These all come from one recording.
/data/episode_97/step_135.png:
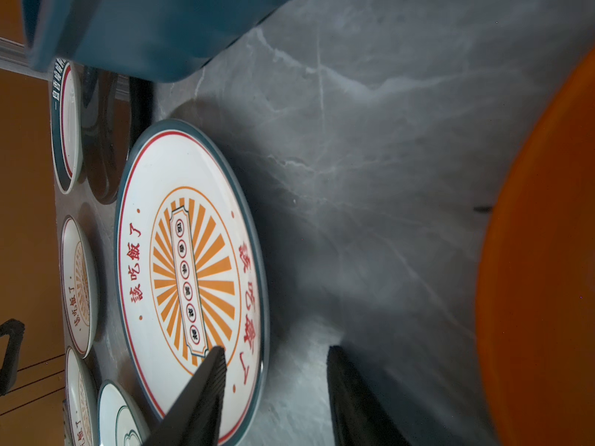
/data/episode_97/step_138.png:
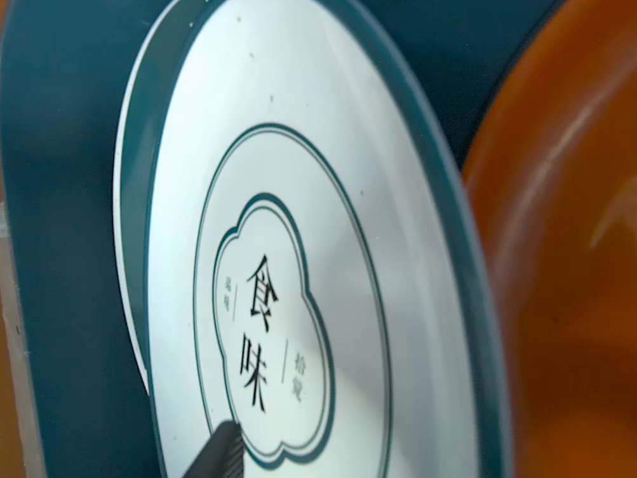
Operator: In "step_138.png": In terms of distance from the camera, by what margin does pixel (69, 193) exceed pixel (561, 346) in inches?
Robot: 5.0
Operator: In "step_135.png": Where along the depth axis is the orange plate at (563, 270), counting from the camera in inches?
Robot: 2.3
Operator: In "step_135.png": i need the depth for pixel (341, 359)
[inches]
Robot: 3.4
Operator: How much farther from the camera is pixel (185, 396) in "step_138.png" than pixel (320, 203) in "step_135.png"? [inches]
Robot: 3.4
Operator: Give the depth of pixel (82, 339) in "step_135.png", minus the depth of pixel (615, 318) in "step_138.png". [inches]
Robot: 9.7
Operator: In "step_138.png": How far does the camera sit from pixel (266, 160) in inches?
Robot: 4.9
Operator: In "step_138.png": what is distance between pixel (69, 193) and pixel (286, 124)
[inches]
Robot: 6.2
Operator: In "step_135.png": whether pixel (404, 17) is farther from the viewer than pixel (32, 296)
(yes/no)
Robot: no
